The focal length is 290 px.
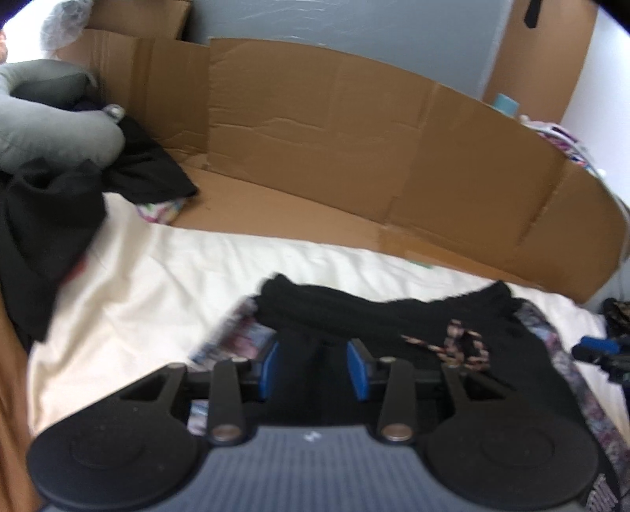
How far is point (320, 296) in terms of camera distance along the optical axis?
0.754 ft

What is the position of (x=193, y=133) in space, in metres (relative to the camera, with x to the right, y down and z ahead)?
(-0.186, -0.196, 0.374)

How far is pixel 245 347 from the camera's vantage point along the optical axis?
7.61 inches

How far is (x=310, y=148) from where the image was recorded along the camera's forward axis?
34.7cm

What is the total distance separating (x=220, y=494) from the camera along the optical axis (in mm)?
37

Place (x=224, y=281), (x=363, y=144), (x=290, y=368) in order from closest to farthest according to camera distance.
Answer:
(x=290, y=368)
(x=224, y=281)
(x=363, y=144)

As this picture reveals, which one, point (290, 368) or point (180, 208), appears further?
point (180, 208)

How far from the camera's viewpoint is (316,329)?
0.211 meters

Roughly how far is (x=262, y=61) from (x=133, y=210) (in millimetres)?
224

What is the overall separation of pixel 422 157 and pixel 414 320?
0.198 m

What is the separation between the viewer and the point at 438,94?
0.847 feet

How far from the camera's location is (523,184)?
0.983ft

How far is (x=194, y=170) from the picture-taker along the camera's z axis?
393 mm

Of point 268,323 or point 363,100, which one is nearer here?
point 268,323

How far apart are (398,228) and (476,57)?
270 millimetres

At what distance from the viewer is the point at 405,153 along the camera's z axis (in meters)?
0.315

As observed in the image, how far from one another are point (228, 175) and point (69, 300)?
0.291 metres

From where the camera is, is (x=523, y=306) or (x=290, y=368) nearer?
(x=290, y=368)

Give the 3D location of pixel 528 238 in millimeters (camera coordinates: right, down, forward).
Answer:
(304, -39, 341)

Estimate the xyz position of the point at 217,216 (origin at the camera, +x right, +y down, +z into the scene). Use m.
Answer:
(-0.125, -0.060, 0.342)

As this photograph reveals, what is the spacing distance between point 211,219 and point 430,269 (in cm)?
26.8

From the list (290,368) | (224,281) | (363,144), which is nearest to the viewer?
(290,368)

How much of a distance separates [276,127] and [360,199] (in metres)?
0.144
